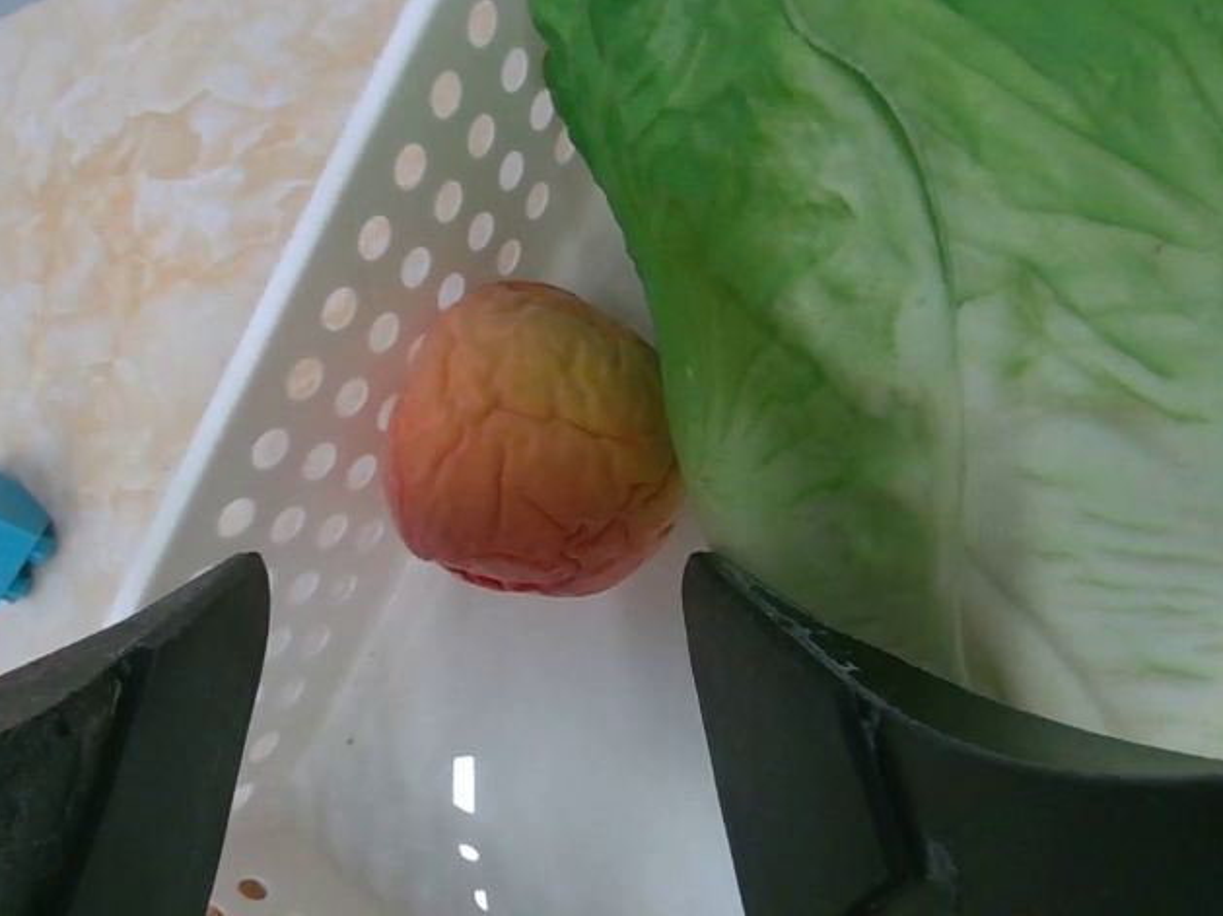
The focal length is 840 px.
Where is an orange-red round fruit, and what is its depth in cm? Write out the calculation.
Pixel: (529, 459)
Edges: (489, 586), (592, 307)
Apparent size = √((592 − 489)² + (586 − 307)²) = 297 px
Real size ≈ 5.3 cm
Depth = focal length × real size ÷ apparent size = 840 × 5.3 ÷ 297 = 15.0 cm
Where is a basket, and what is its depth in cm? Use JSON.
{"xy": [477, 778], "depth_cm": 20.9}
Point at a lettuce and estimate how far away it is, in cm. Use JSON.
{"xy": [963, 185], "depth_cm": 9.1}
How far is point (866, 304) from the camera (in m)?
0.097
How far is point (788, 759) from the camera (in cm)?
9.9
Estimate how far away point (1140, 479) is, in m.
0.090
